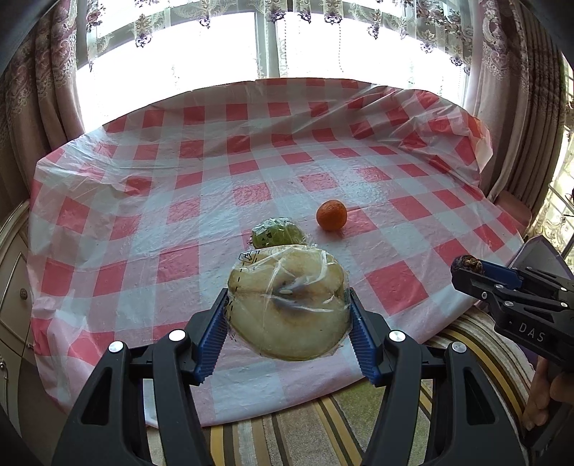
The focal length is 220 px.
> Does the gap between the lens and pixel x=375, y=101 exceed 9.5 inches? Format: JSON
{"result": true}
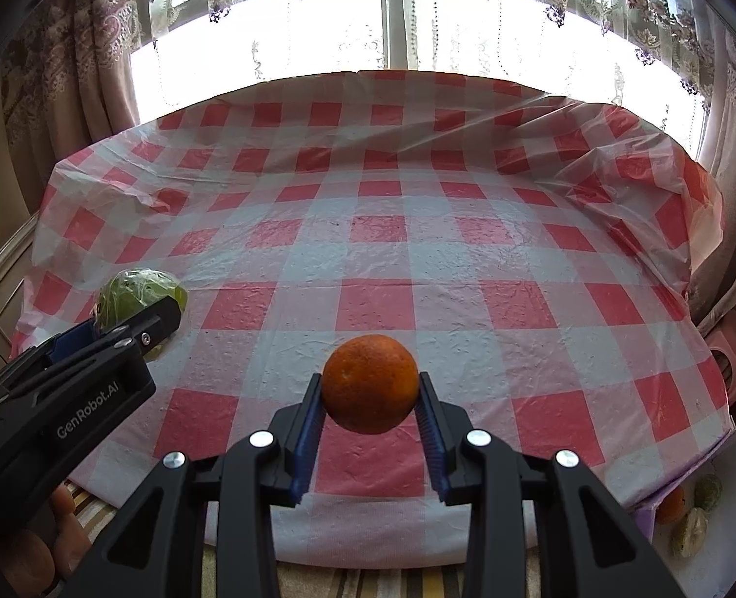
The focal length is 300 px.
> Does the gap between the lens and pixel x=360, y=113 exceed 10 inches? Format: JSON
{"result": true}
